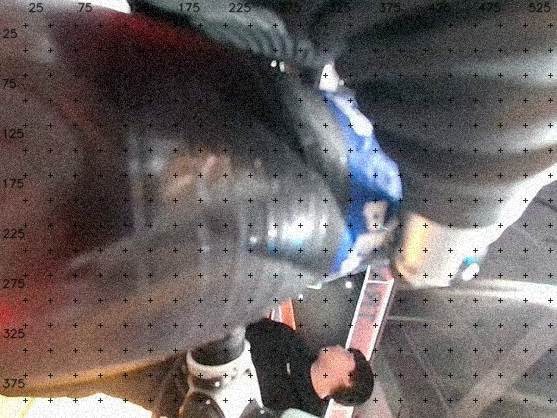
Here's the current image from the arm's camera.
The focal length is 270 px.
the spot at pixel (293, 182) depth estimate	68 millimeters
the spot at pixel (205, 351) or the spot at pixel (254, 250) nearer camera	the spot at pixel (254, 250)
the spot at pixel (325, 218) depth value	76 millimeters
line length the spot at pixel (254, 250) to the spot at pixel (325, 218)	23 millimeters
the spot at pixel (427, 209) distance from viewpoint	72 millimeters
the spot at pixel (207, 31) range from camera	67 millimeters
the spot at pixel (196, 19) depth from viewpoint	64 millimeters
